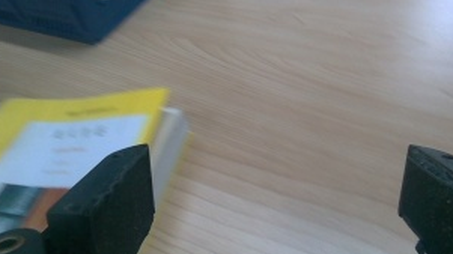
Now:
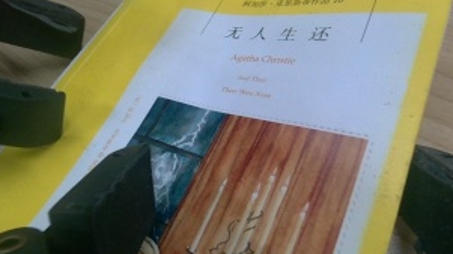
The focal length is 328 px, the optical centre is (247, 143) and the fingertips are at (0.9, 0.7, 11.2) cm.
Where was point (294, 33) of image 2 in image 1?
[88, 131]
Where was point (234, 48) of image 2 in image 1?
[54, 144]
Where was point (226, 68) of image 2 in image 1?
[47, 157]
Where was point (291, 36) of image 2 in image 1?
[86, 133]
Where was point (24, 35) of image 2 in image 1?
out of view
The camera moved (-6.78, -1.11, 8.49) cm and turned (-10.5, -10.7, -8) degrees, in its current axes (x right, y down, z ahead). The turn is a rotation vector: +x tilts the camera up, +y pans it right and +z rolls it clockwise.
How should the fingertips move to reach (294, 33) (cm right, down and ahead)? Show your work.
Same point in image 1: (88, 131)
Lens distortion: small
Corrected for the turn = (88, 131) rotated by (10.5, 10.7, 8) degrees = (162, 55)
Disparity in x = 162 − 294 = -132 px
Pixels from centre = 162 − 247 = -85 px
Depth = (focal length × move right − pixels from centre × move ahead) ÷ disparity = (328 × (-6.78) − (-85) × 8.49) ÷ (-132) = (-2223.84 − (-721.65)) ÷ (-132) = -1502.19 ÷ (-132) = 11.4 cm
Right of the camera = (x − centre x) × depth ÷ focal length = (294 − 247) × 11.4 ÷ 328 = 1.6 cm
Down from the camera = (y − centre y) × depth ÷ focal length = (33 − 143) × 11.4 ÷ 328 = -3.8 cm
Offset = (right, down, depth) − fingertips = (1.6, -3.8, 11.4) − (0.9, 0.7, 11.2) = (0.7, -4.5, 0.2) cm
Between the fingers? no
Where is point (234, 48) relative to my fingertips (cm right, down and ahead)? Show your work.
Same point in image 1: (54, 144)
Lens distortion: small
Corrected for the turn = (54, 144) rotated by (10.5, 10.7, 8) degrees = (131, 64)
Disparity in x = 131 − 234 = -103 px
Pixels from centre = 131 − 247 = -116 px
Depth = (focal length × move right − pixels from centre × move ahead) ÷ disparity = (328 × (-6.78) − (-116) × 8.49) ÷ (-103) = (-2223.84 − (-984.84)) ÷ (-103) = -1239 ÷ (-103) = 12.0 cm
Right of the camera = (x − centre x) × depth ÷ focal length = (234 − 247) × 12.0 ÷ 328 = -0.5 cm
Down from the camera = (y − centre y) × depth ÷ focal length = (48 − 143) × 12.0 ÷ 328 = -3.5 cm
Offset = (right, down, depth) − fingertips = (-0.5, -3.5, 12.0) − (0.9, 0.7, 11.2) = (-1.4, -4.2, 0.8) cm
Between the fingers? no
